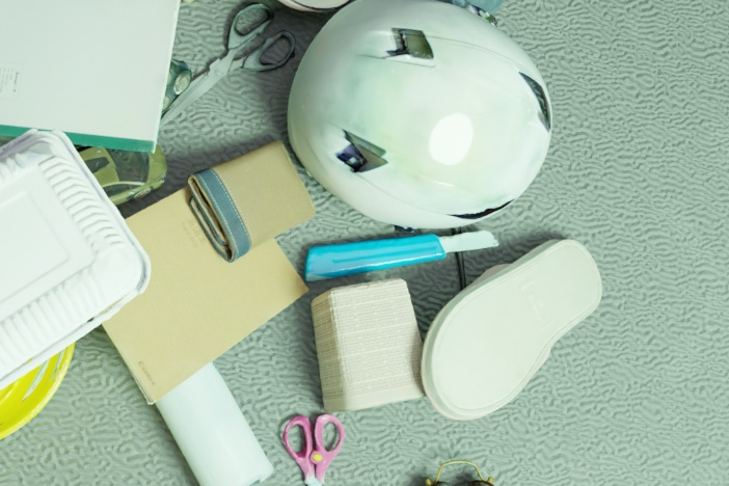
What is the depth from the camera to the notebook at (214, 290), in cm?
87.0
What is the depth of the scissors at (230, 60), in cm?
95.8
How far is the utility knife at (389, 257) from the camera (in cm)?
94.9
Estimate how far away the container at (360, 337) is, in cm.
89.9
